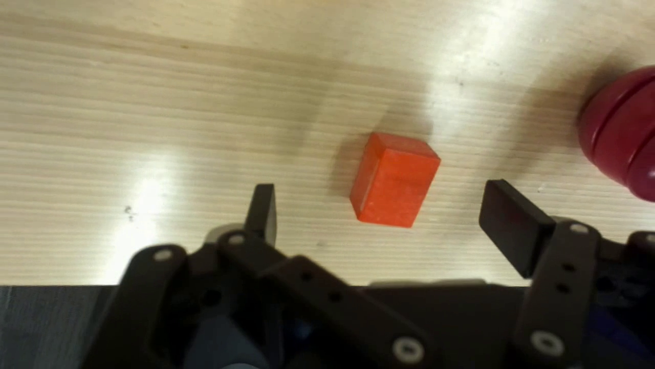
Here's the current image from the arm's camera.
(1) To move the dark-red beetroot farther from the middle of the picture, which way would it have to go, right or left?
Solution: Right
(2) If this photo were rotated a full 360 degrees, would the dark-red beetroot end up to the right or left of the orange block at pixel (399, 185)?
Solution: Right
